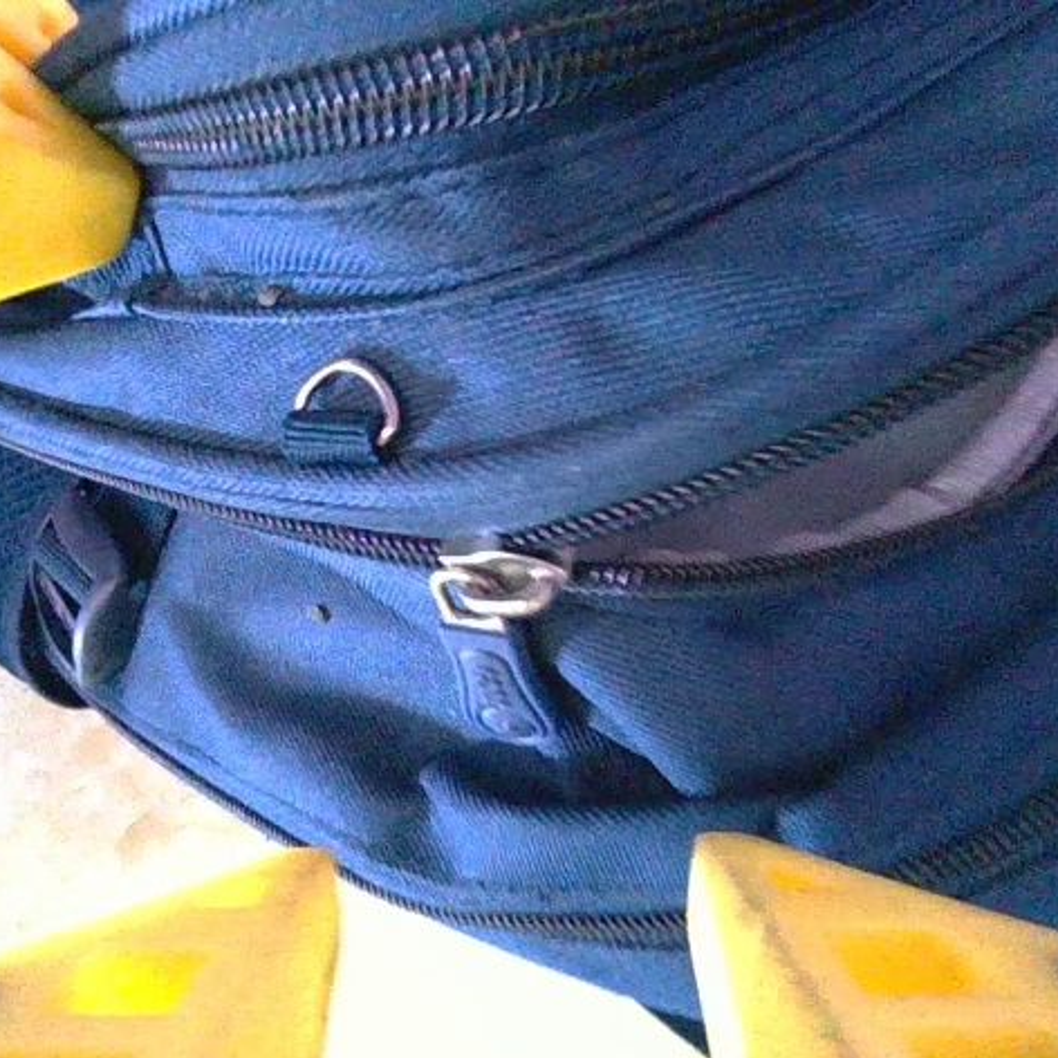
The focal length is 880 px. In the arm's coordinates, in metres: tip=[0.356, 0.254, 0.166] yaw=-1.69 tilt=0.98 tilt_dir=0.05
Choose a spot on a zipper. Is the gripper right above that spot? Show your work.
Zipper: pixel (474, 79)
Spot straight below the gripper: (591, 925)
Gap right in the picture ~ 0.010 m, ignoring height (the point only appears left of the landing spot because of the viewpoint)
Gap up in the picture ~ 0.065 m
Picture right, in the arm's axes = (cos(yaw), sin(yaw)) = (cos(-1.69), sin(-1.69)) = (-0.119, -0.993)
Picture up, in the arm's axes = (-sin(yaw), cos(yaw)) = (0.993, -0.119)
Move = gap right * picture right + gap up * picture up = 0.010 * (-0.119, -0.993) + 0.065 * (0.993, -0.119) = (0.063, -0.018) m
New position = tip + move = (0.356, 0.254) + (0.063, -0.018) = (0.419, 0.236) m
Distance to move = sqrt(0.063**2 + (-0.018)**2) = 0.066 m
Lined up (within 0.02 m)? 0.066 >= 0.02, so no
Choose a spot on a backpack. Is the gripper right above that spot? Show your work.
Backpack: pixel (597, 431)
Spot straight below the gripper: (591, 925)
Gap right in the picture ~ 0.015 m
Gap up in the picture ~ 0.042 m
Picture right, in the arm's axes = (cos(yaw), sin(yaw)) = (cos(-1.69), sin(-1.69)) = (-0.119, -0.993)
Picture up, in the arm's axes = (-sin(yaw), cos(yaw)) = (0.993, -0.119)
Move = gap right * picture right + gap up * picture up = 0.015 * (-0.119, -0.993) + 0.042 * (0.993, -0.119) = (0.040, -0.020) m
New position = tip + move = (0.356, 0.254) + (0.040, -0.020) = (0.396, 0.234) m
Distance to move = sqrt(0.040**2 + (-0.020)**2) = 0.045 m
Lined up (within 0.02 m)? 0.045 >= 0.02, so no
